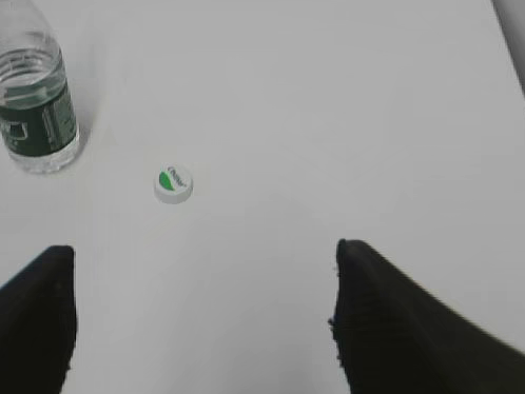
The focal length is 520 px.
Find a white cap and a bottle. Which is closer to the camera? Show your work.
White cap: pixel (174, 179), depth ≈ 41.5 cm
Bottle: pixel (17, 56), depth ≈ 34.9 cm
Comparison: 34.9 < 41.5
Closer: bottle
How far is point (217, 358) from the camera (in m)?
0.343
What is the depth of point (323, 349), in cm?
35.2
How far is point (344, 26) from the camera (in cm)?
57.8
